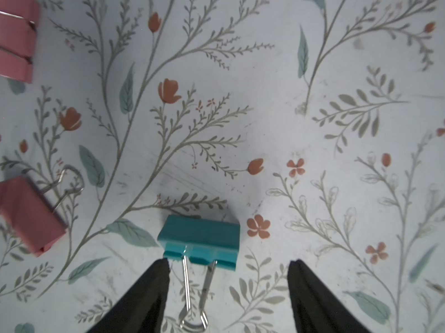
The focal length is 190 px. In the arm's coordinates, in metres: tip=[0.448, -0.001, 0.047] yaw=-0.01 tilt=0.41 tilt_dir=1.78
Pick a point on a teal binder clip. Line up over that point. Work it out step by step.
Teal binder clip: at (199, 239)
Going straight down, the gripper lands at: (235, 249)
Error right in the image ≈ -0.021 m
Error up in the image ≈ 0.005 m
Image right, in the arm's axes = (cos(yaw), sin(yaw)) = (cos(-0.01), sin(-0.01)) = (1.000, -0.010)
Image up, in the arm's axes = (-sin(yaw), cos(yaw)) = (0.010, 1.000)
Move = error right × image right + error up × image up = -0.021 × (1.000, -0.010) + 0.005 × (0.010, 1.000) = (-0.021, 0.005) m
Target = tip + move = (0.448, -0.001) + (-0.021, 0.005) = (0.427, 0.004) m
Distance to move = √((-0.021)² + 0.005²) = 0.022 m
Lined up already (within 0.02 m)? 0.022 ≥ 0.02, so no
